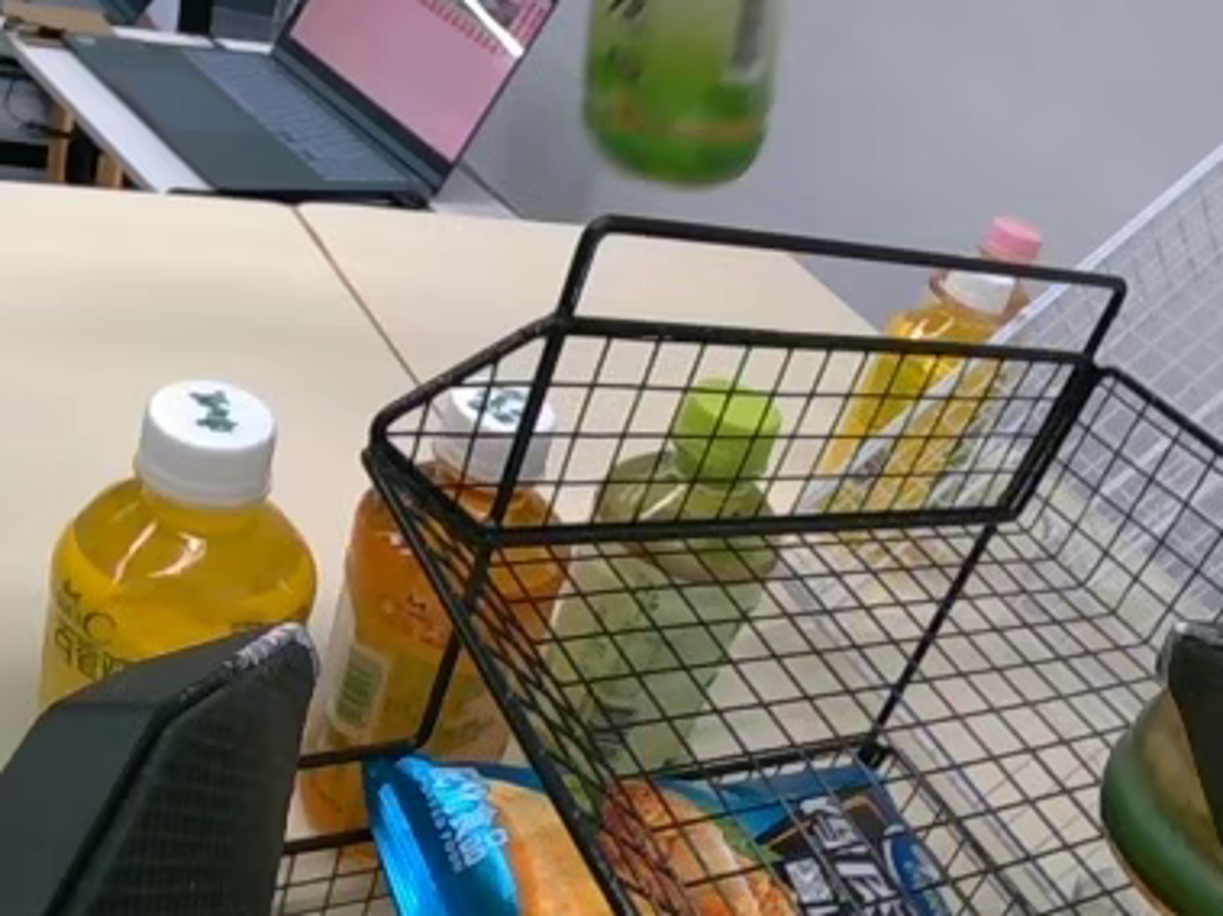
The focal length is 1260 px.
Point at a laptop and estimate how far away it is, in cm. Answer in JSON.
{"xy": [375, 8], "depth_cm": 124.0}
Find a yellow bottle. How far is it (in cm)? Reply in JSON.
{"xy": [182, 556], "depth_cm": 30.2}
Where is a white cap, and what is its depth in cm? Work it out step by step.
Location: (204, 453)
Edge pixels: (142, 435), (273, 452)
Apparent span = sqrt((273 - 142)**2 + (452 - 435)**2) = 132 px
Physical span ~ 3.0 cm
Depth = focal length * physical span / apparent span = 1260 * 3.0 / 132 = 28.6 cm
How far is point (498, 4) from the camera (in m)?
1.16
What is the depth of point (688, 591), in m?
0.39
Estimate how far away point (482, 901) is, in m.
0.30
